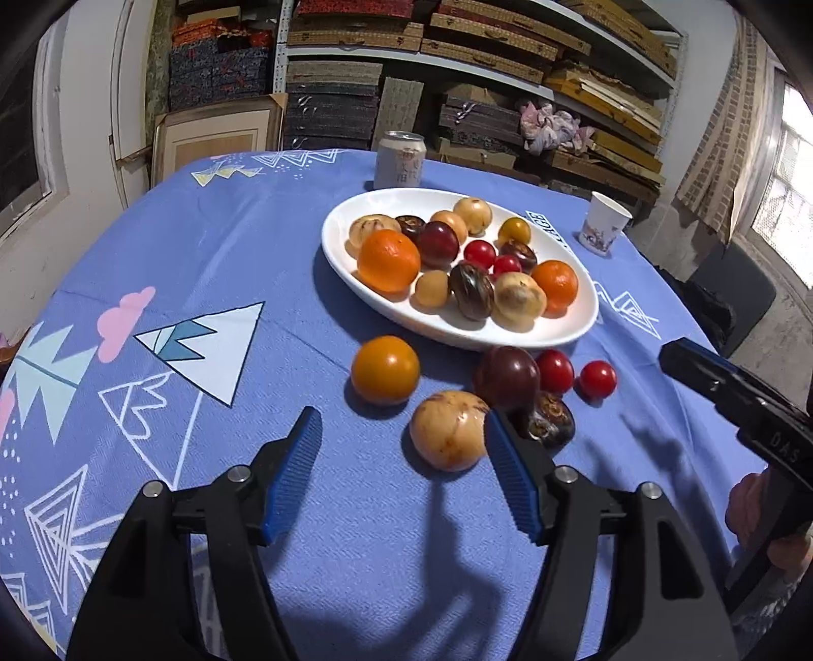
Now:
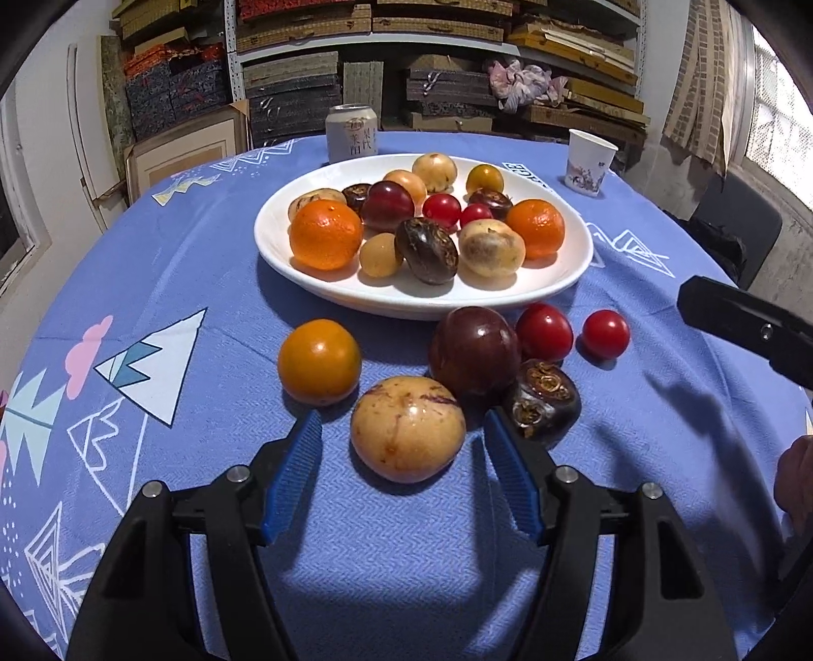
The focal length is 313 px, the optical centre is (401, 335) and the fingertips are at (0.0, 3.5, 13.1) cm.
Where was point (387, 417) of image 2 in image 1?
[449, 419]
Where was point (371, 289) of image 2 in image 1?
[423, 315]
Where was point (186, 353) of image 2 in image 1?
[244, 341]
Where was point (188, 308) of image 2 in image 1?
[243, 298]
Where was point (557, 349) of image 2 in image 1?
[561, 386]
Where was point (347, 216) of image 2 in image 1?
[411, 250]
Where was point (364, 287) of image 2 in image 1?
[417, 312]
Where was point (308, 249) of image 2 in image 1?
[377, 273]
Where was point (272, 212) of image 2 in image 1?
[335, 227]
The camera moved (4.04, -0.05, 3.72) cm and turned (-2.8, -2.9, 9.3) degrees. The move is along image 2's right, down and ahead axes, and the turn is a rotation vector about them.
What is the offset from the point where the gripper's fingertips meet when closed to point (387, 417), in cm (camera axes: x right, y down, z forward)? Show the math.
Same point in image 1: (449, 419)
Lens distortion: small
Corrected for the turn = (449, 419) rotated by (2.8, 2.9, -9.3) degrees = (476, 394)
Shift in x = 476 - 387 = 89 px
Pixels from centre = 476 - 401 = 75 px
Depth = (focal length * move right - pixels from centre * move ahead) / shift = (313 * 4.04 - 75 * 3.72) / 89 = (1264.52 - 279) / 89 = 985.52 / 89 = 11.1 cm
Right of the camera = (x - centre x) * depth / focal length = (387 - 401) * 11.1 / 313 = -0.5 cm
Down from the camera = (y - centre y) * depth / focal length = (417 - 335) * 11.1 / 313 = 2.9 cm
From the fingertips = (right, down, depth) - fingertips = (-0.5, 2.9, 11.1) - (0.0, 3.5, 13.1) = (-0.5, -0.6, -2.0) cm
Would the fingertips close on that exact spot? maybe
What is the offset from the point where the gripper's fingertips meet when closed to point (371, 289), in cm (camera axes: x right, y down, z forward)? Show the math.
Same point in image 1: (423, 315)
Lens distortion: small
Corrected for the turn = (423, 315) rotated by (2.8, 2.9, -9.3) degrees = (434, 295)
Shift in x = 434 - 371 = 63 px
Pixels from centre = 434 - 401 = 33 px
Depth = (focal length * move right - pixels from centre * move ahead) / shift = (313 * 4.04 - 33 * 3.72) / 63 = (1264.52 - 122.76) / 63 = 1141.76 / 63 = 18.1 cm
Right of the camera = (x - centre x) * depth / focal length = (371 - 401) * 18.1 / 313 = -1.7 cm
Down from the camera = (y - centre y) * depth / focal length = (289 - 335) * 18.1 / 313 = -2.7 cm
From the fingertips = (right, down, depth) - fingertips = (-1.7, -2.7, 18.1) - (0.0, 3.5, 13.1) = (-1.7, -6.2, 5.0) cm
Would the fingertips close on that exact spot? no
